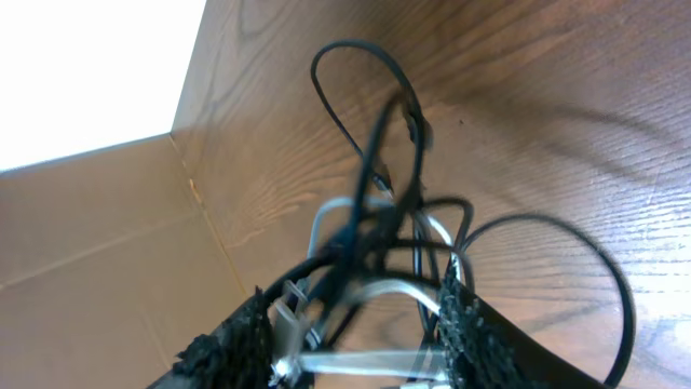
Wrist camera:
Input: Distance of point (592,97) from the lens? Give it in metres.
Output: It's about 0.217 m away.
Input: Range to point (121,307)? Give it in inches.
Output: Point (121,307) sits about 29.7 in away.
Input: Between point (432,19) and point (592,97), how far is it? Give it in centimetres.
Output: I'd say 13.0 cm.
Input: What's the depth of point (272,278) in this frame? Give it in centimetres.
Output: The camera is 71.2 cm from point (272,278).
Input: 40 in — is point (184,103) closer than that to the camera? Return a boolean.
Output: true
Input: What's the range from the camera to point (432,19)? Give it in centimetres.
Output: Around 27.7 cm.
